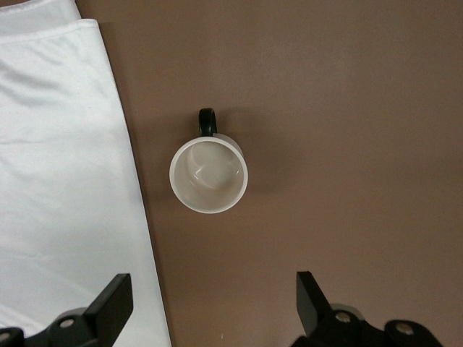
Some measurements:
Would the gripper be moving away from the black loop handle if it shifted to the right?
=> yes
Does a forward translation of 20 centimeters carry the gripper's fingertips past the point level with the cup?
=> no
Can you confirm whether the cup is to the right of the gripper?
=> no
